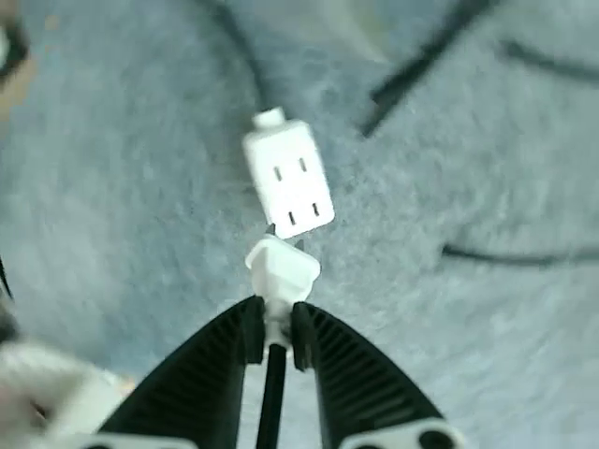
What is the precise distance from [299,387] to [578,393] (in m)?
0.180

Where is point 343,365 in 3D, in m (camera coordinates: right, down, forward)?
(0.008, 0.033, 0.098)

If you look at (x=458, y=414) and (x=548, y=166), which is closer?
(x=548, y=166)

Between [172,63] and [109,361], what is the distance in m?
0.168

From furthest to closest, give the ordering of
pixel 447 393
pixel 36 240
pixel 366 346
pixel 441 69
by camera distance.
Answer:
pixel 447 393, pixel 36 240, pixel 441 69, pixel 366 346

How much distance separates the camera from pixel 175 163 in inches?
7.95

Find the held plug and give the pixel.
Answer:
[281, 267]

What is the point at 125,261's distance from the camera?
8.65 inches

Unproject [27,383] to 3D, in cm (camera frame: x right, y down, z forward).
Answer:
(-15.9, 8.9, 23.7)

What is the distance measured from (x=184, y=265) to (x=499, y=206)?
166mm

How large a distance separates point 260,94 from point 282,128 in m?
0.025

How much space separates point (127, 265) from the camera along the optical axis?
22.1 cm

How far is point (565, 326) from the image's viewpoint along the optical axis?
0.820 feet

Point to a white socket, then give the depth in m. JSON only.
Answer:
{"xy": [288, 181], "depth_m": 0.185}

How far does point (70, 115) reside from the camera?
192 mm

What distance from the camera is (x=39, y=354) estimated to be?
235mm

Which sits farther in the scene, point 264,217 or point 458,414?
point 458,414

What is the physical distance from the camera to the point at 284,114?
196 millimetres

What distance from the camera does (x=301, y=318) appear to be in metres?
0.117
